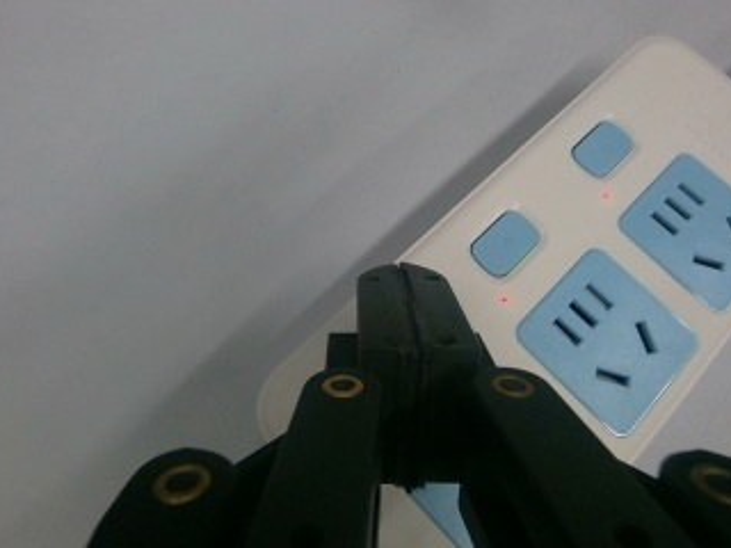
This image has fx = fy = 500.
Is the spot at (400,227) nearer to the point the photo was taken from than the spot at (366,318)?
No.
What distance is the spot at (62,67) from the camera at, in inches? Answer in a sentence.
Its depth is about 6.5 in.
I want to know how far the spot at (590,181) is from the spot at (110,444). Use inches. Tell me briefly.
Around 5.8 in, point to point.
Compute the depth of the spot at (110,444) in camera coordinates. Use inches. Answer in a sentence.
It's 5.2 in away.
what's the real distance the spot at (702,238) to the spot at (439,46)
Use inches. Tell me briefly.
About 4.3 in.
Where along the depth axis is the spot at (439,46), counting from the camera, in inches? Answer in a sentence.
The spot at (439,46) sits about 7.1 in away.
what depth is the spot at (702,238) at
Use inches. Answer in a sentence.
Its depth is about 5.2 in.
